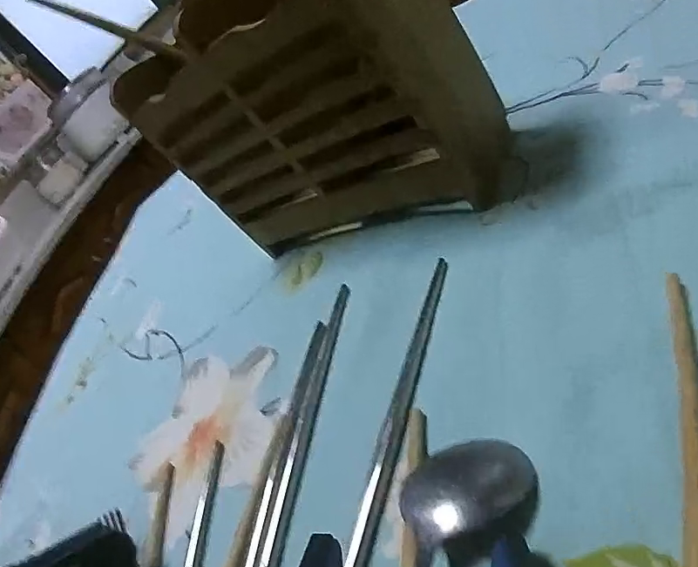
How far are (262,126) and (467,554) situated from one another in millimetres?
191

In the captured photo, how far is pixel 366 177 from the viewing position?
0.777ft

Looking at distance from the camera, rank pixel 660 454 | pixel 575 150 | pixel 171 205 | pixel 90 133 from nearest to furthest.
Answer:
pixel 660 454 → pixel 575 150 → pixel 171 205 → pixel 90 133

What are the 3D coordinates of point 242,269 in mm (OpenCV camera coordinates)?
(-64, -10, 324)

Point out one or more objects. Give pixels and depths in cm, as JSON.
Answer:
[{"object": "spoon", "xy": [471, 489], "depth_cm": 12.4}]

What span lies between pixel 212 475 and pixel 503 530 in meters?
0.132

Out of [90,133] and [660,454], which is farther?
[90,133]

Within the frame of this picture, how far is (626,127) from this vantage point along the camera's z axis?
19.9 cm

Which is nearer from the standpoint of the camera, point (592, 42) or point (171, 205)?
point (592, 42)

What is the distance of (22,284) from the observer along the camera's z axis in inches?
43.12

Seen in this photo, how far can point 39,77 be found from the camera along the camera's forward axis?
205.6 centimetres

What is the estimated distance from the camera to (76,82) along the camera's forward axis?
168.1cm

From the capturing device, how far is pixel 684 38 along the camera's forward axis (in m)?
0.225

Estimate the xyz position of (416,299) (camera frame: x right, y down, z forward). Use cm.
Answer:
(2.5, 0.6, 20.1)

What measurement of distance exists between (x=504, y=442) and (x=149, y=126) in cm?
22.6

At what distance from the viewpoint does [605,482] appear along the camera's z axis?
0.360 feet

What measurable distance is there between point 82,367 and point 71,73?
2.235 metres

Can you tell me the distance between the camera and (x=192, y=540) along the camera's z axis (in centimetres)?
18.7
